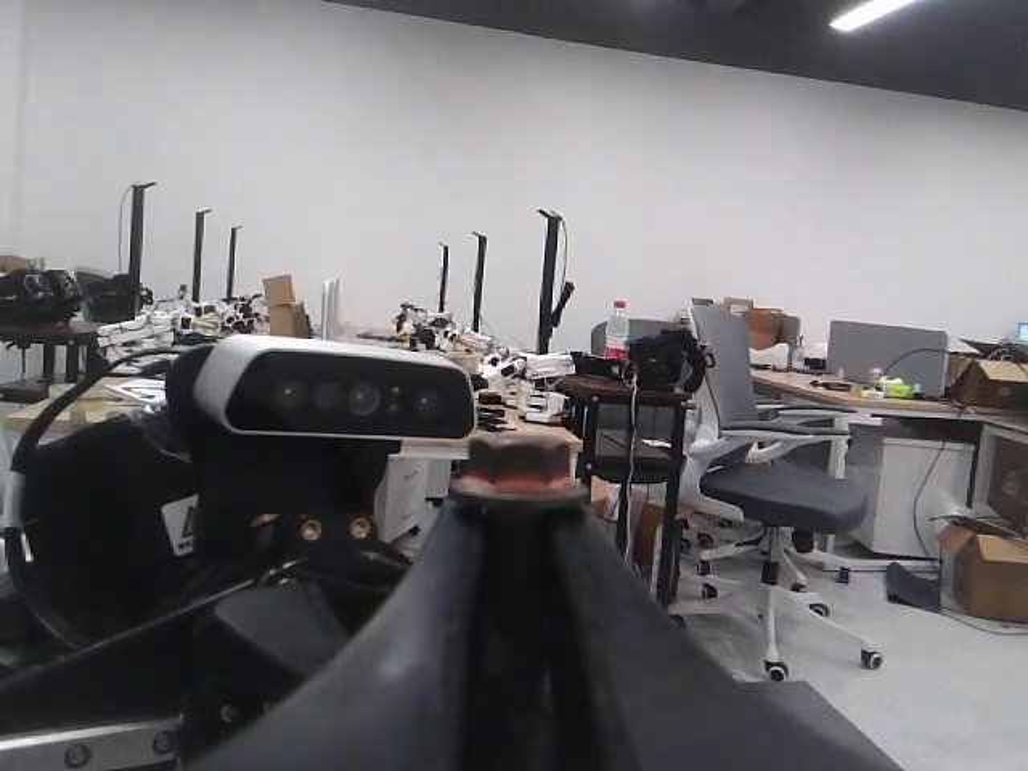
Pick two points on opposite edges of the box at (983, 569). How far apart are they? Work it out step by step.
Real size: about 30.9 cm
Endpoints: (983, 535), (983, 617)
Size in pixels = 617 - 535 = 82 px
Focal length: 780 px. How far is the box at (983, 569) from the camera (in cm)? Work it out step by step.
Distance from the camera = focal length * real size / size in pixels = 780 * 30.9 / 82 = 293.9 cm
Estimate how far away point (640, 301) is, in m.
4.999
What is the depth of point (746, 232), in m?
5.084
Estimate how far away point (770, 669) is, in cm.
246.4
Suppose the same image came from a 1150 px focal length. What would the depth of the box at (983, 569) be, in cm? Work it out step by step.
Distance from the camera = focal length * real size / size in pixels = 1150 * 30.9 / 82 = 433.4 cm
